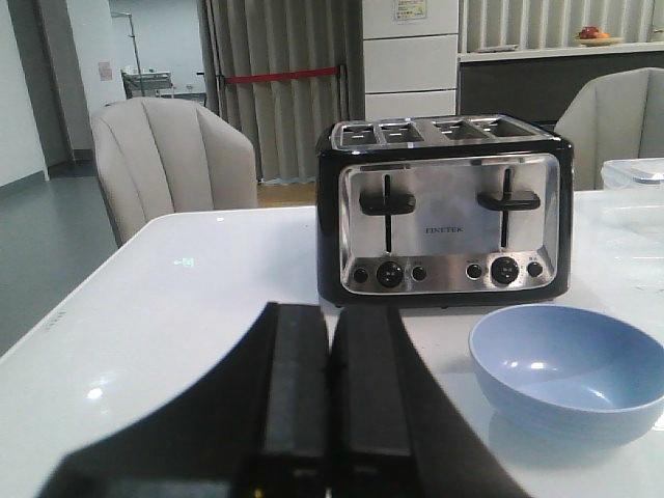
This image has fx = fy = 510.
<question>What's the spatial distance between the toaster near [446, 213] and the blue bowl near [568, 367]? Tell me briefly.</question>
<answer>174 mm or so.</answer>
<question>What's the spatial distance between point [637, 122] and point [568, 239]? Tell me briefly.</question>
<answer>1382 mm or so.</answer>
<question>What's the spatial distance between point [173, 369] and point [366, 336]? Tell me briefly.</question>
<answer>411 mm or so.</answer>
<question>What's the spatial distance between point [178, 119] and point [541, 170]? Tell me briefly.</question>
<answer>1347 mm or so.</answer>
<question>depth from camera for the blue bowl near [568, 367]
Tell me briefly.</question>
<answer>Looks like 413 mm.</answer>
